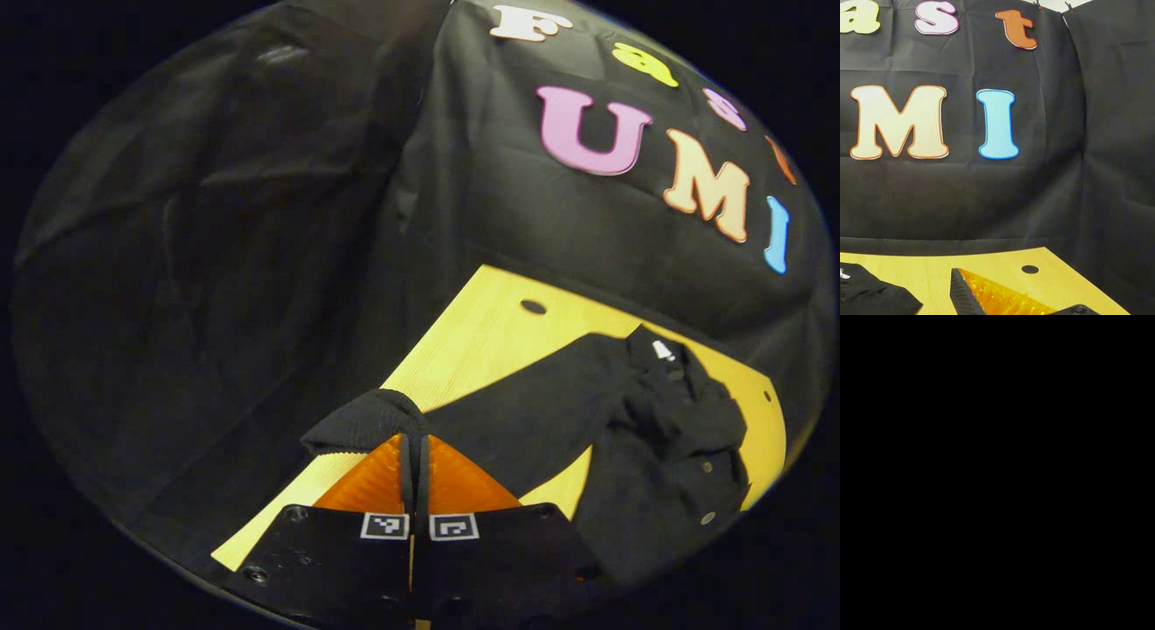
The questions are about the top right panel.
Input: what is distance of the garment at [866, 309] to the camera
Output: 0.320 m
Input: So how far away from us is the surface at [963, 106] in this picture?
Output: 0.903 m
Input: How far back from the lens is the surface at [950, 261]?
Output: 0.639 m
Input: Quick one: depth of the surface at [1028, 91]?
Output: 1.017 m
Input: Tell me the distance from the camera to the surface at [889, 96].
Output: 0.800 m
